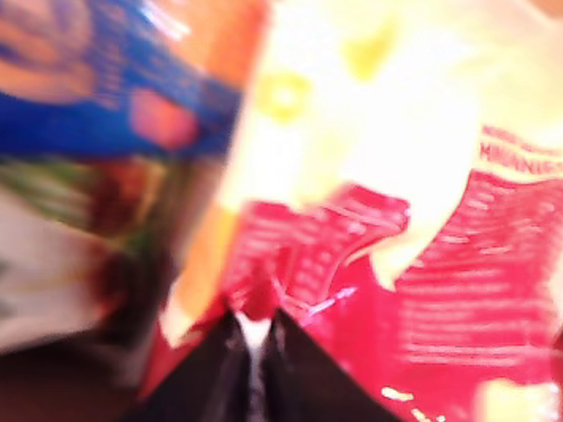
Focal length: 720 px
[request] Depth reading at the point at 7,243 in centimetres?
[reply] 14.8 centimetres
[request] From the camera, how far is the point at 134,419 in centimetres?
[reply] 9.2 centimetres
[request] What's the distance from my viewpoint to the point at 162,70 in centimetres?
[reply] 14.7 centimetres
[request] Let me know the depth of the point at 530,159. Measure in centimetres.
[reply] 17.3 centimetres
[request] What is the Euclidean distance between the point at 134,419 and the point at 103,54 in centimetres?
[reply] 7.7 centimetres
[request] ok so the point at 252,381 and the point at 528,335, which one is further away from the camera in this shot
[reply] the point at 528,335
